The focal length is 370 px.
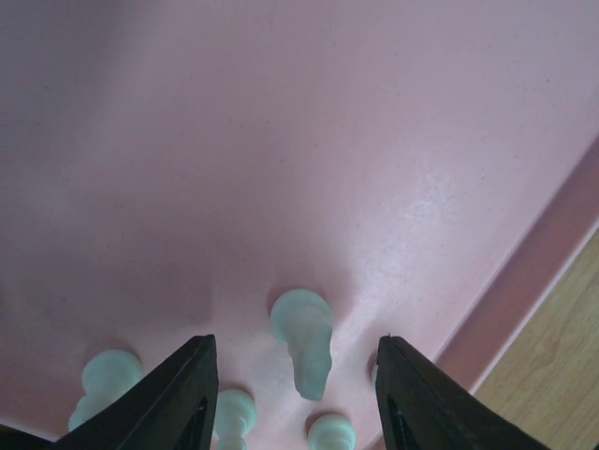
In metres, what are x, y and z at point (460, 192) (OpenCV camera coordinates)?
(0.049, -0.010, 0.110)

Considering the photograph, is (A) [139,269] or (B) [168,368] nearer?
(B) [168,368]

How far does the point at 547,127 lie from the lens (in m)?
0.109

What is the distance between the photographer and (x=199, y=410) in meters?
0.082

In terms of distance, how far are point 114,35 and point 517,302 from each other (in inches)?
5.30

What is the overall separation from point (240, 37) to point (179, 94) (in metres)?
0.021

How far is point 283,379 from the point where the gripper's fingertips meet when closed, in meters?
0.025

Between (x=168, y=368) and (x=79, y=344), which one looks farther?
(x=79, y=344)

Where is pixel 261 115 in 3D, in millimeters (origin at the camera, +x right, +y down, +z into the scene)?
(-9, -30, 97)

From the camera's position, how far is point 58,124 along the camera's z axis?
0.091m

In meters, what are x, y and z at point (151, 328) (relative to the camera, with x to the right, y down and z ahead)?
(-0.042, 0.029, 0.106)

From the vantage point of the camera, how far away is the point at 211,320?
0.108m

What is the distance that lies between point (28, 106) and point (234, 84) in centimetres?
5.1

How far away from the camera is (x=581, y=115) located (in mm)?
110

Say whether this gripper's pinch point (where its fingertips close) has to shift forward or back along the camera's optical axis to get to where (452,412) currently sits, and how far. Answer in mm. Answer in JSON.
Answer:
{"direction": "back", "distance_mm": 38}

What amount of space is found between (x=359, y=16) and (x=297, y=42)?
0.018 meters

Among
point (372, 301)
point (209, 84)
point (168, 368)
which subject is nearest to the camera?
point (168, 368)

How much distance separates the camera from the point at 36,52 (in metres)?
0.087

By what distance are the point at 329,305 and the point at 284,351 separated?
20 millimetres

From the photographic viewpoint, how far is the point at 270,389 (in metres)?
0.116

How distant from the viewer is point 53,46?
0.286 feet

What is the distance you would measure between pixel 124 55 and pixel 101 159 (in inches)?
1.05

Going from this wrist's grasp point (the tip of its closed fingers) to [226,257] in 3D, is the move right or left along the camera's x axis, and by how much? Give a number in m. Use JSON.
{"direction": "left", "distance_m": 0.021}

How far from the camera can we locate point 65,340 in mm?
103

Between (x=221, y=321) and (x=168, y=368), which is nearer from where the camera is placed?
(x=168, y=368)

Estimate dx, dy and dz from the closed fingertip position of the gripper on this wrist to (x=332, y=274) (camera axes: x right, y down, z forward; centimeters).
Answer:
(1.0, -2.0, 1.5)

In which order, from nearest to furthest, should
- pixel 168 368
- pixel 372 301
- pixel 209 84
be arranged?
1. pixel 168 368
2. pixel 209 84
3. pixel 372 301
